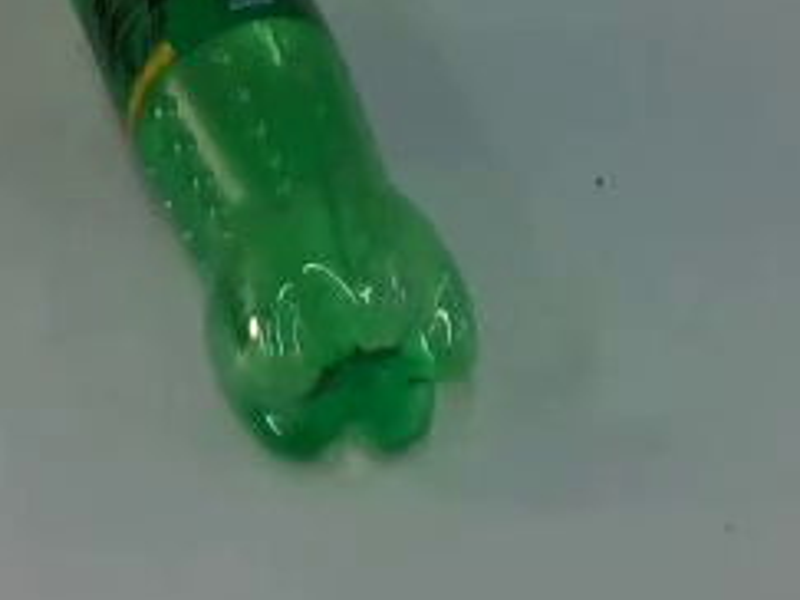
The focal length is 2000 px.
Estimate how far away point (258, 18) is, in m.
0.48
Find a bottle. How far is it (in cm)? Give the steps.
Position in the image: (337, 291)
Edges: (143, 163), (343, 63)
Size in the image = √((343 - 143)² + (163 - 63)²) = 224 px
Physical size ≈ 5.5 cm
Depth = focal length × physical size / size in the image = 2000 × 5.5 / 224 = 49.1 cm
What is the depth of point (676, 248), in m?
0.51
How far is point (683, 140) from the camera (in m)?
0.53
